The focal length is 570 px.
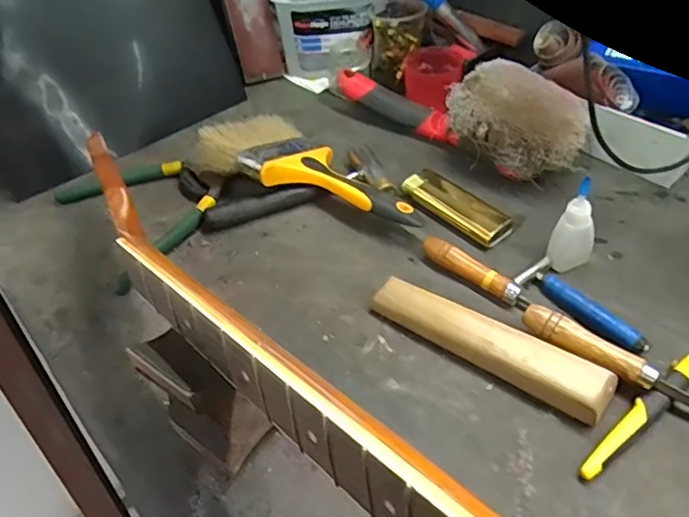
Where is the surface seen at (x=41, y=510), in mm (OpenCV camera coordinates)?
(-546, 453, 1029)

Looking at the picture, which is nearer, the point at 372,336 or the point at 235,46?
the point at 372,336

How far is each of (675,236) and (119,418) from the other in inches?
18.40

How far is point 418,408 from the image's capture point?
1.310 ft

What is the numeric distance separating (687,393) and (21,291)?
52.8 cm

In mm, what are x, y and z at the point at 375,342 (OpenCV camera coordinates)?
(24, 64, 437)

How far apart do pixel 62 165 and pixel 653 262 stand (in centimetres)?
56.6

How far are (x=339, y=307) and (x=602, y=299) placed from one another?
203 mm

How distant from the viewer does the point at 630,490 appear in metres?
0.344

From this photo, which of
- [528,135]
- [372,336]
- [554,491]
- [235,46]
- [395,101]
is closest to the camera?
[554,491]

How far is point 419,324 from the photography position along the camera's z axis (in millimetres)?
425

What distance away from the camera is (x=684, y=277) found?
45.1 centimetres

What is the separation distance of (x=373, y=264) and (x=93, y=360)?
23.8cm

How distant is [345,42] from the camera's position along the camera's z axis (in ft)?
2.181

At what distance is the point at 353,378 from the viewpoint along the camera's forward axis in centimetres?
42.0

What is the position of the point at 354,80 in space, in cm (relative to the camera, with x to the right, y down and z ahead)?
(1.0, -19.4, 62.5)

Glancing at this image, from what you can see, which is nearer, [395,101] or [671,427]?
[671,427]

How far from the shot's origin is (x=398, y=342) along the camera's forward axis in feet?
1.425

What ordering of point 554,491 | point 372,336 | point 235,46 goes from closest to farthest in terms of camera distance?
point 554,491, point 372,336, point 235,46

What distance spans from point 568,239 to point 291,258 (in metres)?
0.230

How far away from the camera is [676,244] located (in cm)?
47.7

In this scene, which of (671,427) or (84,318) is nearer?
(671,427)

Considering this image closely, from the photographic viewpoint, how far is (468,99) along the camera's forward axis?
51.1 cm
